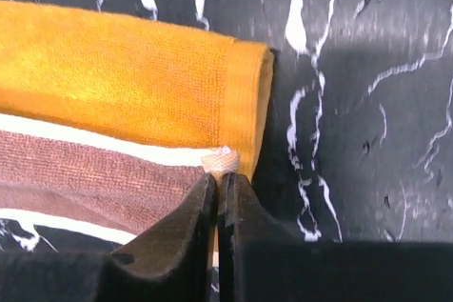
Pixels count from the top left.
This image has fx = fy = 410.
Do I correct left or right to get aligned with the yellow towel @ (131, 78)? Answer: Left
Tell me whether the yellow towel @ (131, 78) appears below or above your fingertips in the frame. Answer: Above
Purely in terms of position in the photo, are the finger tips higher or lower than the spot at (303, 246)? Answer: Higher
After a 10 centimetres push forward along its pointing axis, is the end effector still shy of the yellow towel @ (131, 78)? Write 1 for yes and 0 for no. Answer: 0
